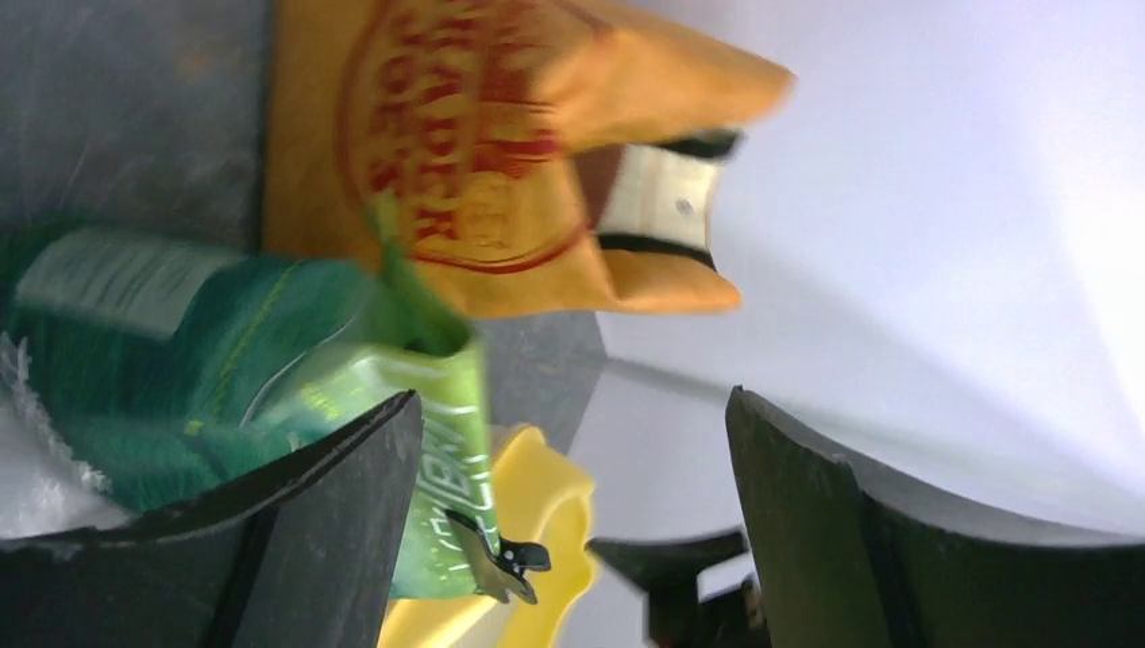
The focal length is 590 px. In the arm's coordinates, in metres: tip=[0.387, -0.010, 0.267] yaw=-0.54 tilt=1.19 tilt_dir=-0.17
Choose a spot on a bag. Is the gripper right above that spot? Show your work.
Bag: at (466, 104)
Where the gripper would land: (73, 263)
Offset right in the image ~ 0.126 m
Offset up in the image ~ 0.043 m
Image right, in the arm's axes = (cos(yaw), sin(yaw)) = (cos(-0.54), sin(-0.54)) = (0.858, -0.514)
Image up, in the arm's axes = (-sin(yaw), cos(yaw)) = (0.514, 0.858)
Move = offset right * image right + offset up * image up = 0.126 * (0.858, -0.514) + 0.043 * (0.514, 0.858) = (0.130, -0.028) m
Target = tip + move = (0.387, -0.010) + (0.130, -0.028) = (0.517, -0.038) m
Length of the move = sqrt(0.130**2 + (-0.028)**2) = 0.133 m
Lined up (within 0.02 m)? 0.133 >= 0.02, so no
